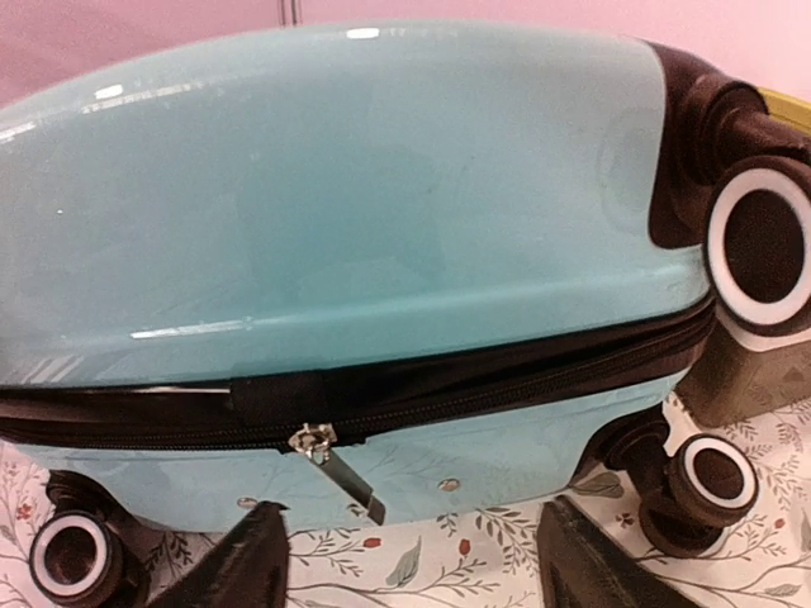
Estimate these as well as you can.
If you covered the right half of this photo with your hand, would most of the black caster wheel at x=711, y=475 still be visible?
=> no
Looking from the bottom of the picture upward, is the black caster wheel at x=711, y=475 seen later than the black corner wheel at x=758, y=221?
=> no
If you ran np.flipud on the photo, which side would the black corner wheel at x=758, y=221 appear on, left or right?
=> right
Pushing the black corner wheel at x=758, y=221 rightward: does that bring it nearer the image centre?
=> no
